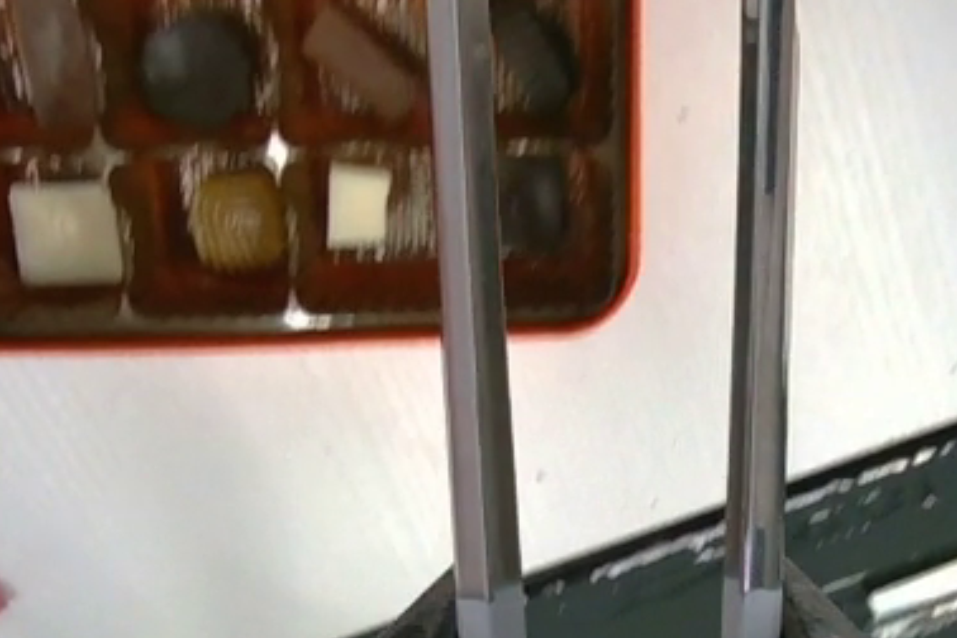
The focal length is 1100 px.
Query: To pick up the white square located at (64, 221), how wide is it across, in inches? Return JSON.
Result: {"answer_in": 1.0}
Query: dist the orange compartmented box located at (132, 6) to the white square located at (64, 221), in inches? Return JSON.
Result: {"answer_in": 2.2}
